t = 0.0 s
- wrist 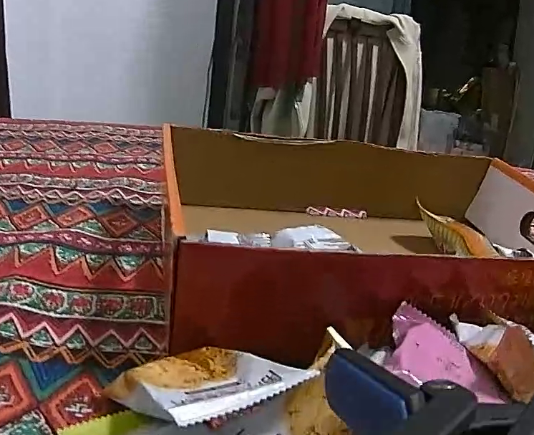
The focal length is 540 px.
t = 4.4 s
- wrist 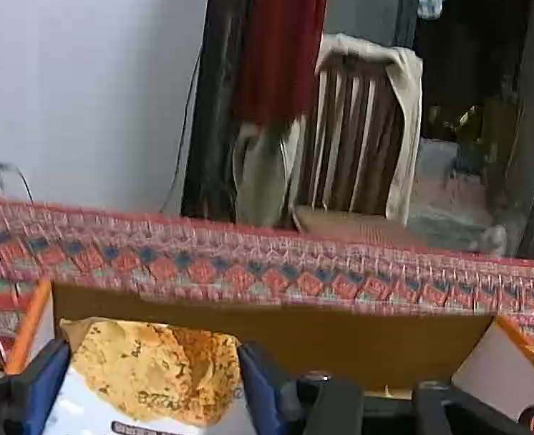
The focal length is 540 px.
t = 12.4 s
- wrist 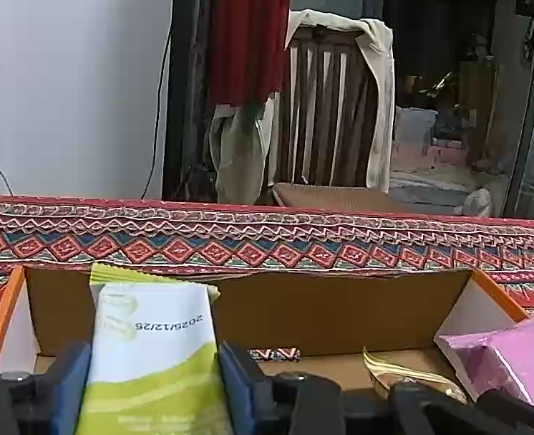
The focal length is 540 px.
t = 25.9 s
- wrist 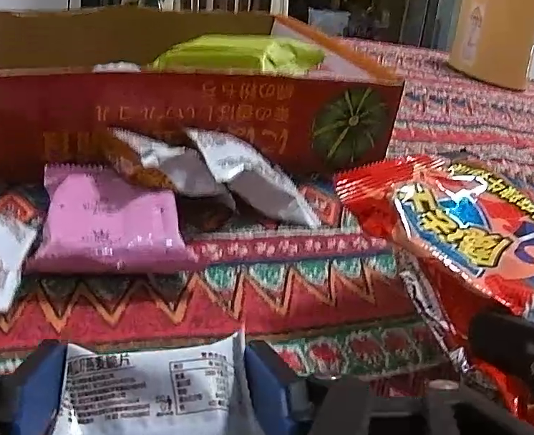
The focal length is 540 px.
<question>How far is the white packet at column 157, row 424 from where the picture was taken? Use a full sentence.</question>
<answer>Relative to the camera, the white packet at column 157, row 424 sits at a depth of 0.13m.</answer>
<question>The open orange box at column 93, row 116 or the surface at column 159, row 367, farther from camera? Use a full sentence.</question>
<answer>Between the open orange box at column 93, row 116 and the surface at column 159, row 367, the object deeper in the scene is the open orange box at column 93, row 116.</answer>
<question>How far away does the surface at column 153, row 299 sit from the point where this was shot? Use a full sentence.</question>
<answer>The surface at column 153, row 299 appears at a camera distance of 0.23m.</answer>
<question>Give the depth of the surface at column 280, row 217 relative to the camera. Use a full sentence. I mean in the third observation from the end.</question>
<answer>The distance between the lens and the surface at column 280, row 217 is 1.65m.</answer>
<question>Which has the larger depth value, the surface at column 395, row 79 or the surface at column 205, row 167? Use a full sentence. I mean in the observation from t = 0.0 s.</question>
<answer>For the surface at column 395, row 79 versus the surface at column 205, row 167, the deeper object is the surface at column 395, row 79.</answer>
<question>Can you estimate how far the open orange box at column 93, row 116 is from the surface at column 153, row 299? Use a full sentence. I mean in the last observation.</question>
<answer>distance from the surface at column 153, row 299 to the open orange box at column 93, row 116 is roughly 0.12m</answer>
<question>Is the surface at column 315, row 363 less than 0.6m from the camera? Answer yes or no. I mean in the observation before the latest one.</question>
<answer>Yes</answer>
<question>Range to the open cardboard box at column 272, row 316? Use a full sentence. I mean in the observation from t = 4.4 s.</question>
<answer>The estimated depth of the open cardboard box at column 272, row 316 from the camera is 0.34m.</answer>
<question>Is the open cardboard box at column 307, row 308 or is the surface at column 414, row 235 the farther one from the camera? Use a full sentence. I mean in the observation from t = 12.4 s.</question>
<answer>Between the open cardboard box at column 307, row 308 and the surface at column 414, row 235, the one lying at greater depth is the surface at column 414, row 235.</answer>
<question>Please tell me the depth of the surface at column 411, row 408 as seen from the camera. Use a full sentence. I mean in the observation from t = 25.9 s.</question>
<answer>Relative to the camera, the surface at column 411, row 408 sits at a depth of 0.10m.</answer>
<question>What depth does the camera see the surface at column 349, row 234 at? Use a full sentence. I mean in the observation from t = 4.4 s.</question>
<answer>Seen from the camera, the surface at column 349, row 234 lies at a depth of 1.52m.</answer>
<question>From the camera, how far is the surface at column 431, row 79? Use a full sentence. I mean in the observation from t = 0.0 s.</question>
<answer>The camera is separated from the surface at column 431, row 79 by 3.81m.</answer>
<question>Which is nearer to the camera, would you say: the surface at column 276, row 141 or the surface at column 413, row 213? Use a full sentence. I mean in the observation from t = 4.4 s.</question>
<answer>Of the surface at column 276, row 141 and the surface at column 413, row 213, nearest the camera position is the surface at column 276, row 141.</answer>
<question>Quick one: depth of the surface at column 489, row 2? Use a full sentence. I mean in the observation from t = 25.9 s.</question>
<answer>As far as I can tell, the surface at column 489, row 2 is 0.74m from the camera.</answer>
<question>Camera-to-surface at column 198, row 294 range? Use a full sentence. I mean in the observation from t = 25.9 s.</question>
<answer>Relative to the camera, the surface at column 198, row 294 sits at a depth of 0.24m.</answer>
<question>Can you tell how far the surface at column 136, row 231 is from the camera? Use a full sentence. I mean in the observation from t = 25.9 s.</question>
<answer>The camera is separated from the surface at column 136, row 231 by 0.24m.</answer>
